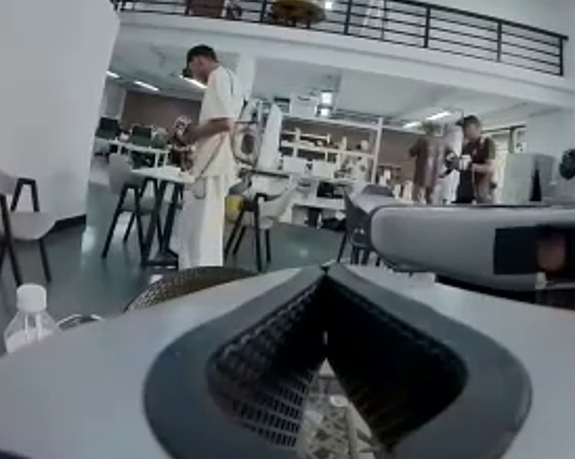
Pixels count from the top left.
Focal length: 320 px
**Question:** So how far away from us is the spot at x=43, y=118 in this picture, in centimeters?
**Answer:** 200.7 centimeters.

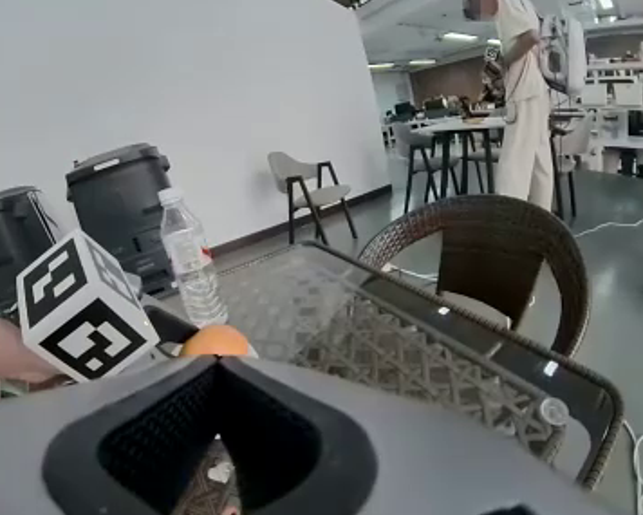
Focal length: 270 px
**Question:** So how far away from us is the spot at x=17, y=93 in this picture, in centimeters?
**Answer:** 86.1 centimeters.

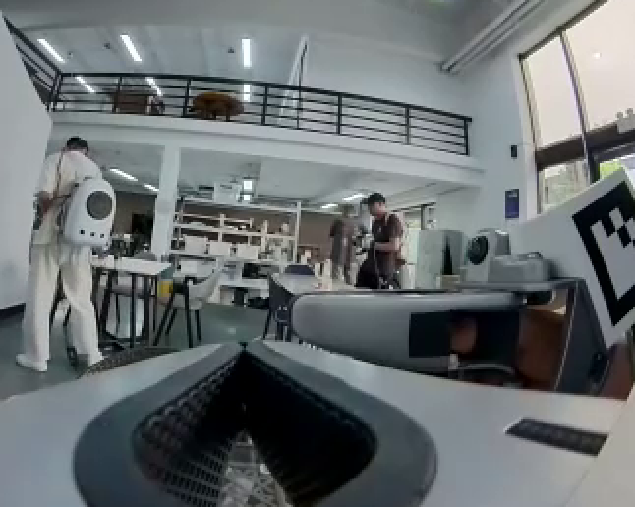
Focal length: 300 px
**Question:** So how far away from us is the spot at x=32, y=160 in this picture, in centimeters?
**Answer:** 181.3 centimeters.

